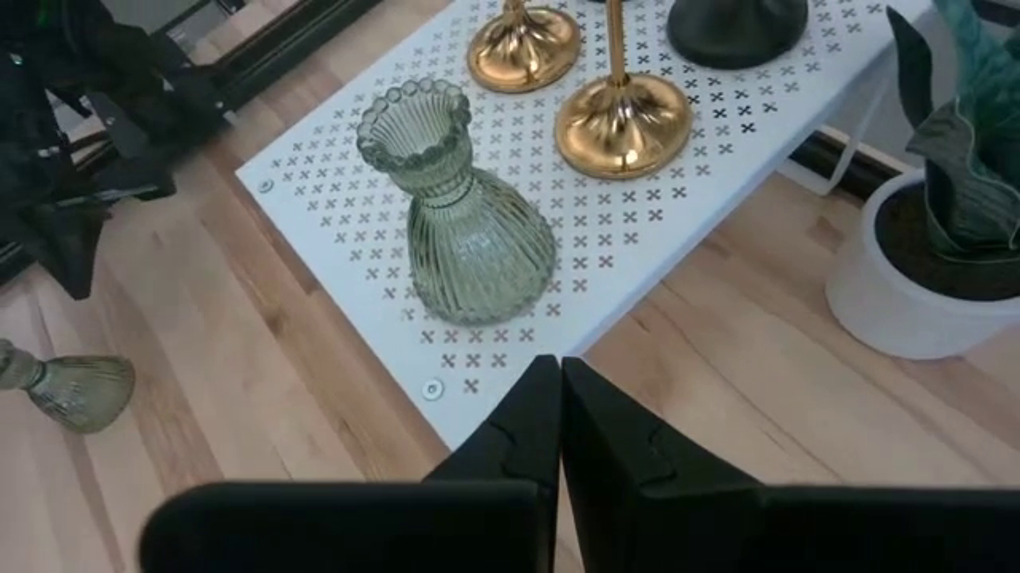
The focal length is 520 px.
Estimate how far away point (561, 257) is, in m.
0.235
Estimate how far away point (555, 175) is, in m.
0.257
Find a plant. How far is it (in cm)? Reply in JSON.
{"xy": [965, 137], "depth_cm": 17.5}
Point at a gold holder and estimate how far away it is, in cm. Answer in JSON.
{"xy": [625, 116], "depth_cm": 24.1}
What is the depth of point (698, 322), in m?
0.368
